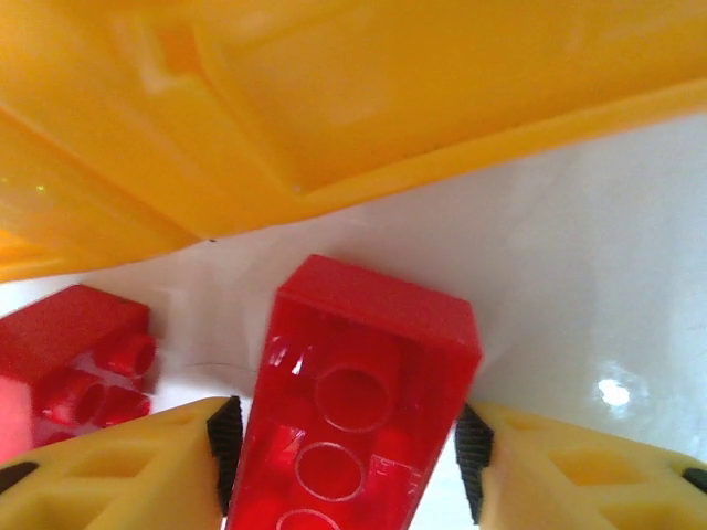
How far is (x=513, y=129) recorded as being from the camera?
4.3 cm

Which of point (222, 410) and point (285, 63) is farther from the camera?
point (222, 410)

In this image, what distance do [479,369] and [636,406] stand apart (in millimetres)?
31

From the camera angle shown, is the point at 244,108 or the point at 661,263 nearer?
the point at 244,108

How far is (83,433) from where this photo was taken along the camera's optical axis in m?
0.082

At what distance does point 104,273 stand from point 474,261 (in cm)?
8.1

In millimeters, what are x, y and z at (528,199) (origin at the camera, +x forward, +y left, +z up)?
(77, -32, 12)

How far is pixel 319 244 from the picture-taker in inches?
3.41

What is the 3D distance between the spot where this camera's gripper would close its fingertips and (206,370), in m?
0.037

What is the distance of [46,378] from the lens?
0.072 m

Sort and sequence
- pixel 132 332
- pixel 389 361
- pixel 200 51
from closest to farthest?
pixel 200 51 → pixel 389 361 → pixel 132 332

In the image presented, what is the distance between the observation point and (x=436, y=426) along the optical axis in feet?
0.247

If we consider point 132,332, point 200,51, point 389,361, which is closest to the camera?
point 200,51

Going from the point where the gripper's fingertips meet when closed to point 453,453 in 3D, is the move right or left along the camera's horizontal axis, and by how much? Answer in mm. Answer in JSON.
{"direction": "right", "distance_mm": 21}

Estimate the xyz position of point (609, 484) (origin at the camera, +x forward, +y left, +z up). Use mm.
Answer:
(66, -40, -34)

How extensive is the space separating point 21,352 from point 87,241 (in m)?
0.036

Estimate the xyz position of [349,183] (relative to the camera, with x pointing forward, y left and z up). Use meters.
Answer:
(0.048, 0.000, 0.009)

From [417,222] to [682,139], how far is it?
0.148 feet

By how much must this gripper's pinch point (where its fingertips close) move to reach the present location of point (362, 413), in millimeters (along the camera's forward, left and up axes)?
(-22, -1, 9)

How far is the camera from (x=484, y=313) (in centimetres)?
8.5

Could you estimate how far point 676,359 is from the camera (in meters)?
0.081

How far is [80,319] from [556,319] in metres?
0.094

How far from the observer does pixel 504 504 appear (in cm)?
7.3

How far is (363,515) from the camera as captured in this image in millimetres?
83
